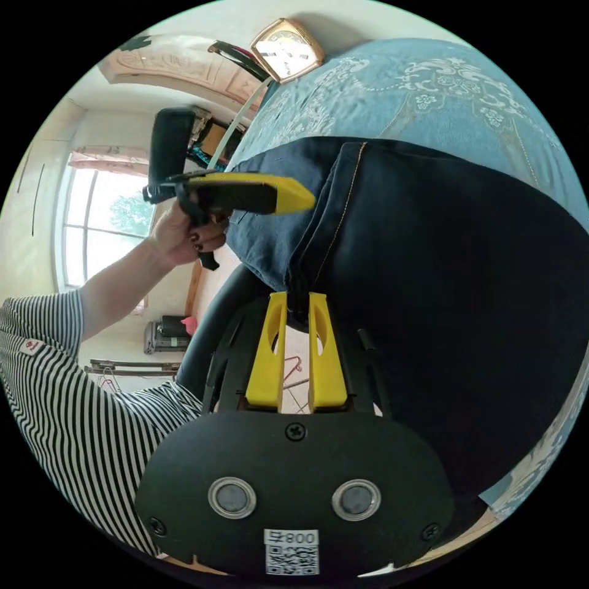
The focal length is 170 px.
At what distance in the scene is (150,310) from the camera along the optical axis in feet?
10.16

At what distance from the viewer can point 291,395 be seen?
109.9 cm

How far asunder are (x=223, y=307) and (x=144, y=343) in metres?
4.36

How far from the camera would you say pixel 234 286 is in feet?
1.11

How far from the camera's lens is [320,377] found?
0.226 feet

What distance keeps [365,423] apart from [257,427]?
0.115ft

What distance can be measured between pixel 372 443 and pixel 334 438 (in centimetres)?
1.3

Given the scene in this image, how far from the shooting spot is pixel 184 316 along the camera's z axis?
11.707 feet

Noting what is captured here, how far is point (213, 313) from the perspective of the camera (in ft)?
1.09

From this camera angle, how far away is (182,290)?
334.7cm

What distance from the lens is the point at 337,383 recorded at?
66 mm

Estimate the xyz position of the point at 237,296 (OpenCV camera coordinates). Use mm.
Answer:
(-118, -6, 331)

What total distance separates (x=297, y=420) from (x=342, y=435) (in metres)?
0.01

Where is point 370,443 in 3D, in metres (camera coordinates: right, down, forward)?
(0.023, 0.045, 0.040)

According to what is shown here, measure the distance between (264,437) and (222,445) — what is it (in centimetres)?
1.4

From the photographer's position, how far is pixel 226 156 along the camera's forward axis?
1.76 m

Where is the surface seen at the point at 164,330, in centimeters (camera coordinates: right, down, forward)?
(-289.2, 66.9, 305.7)
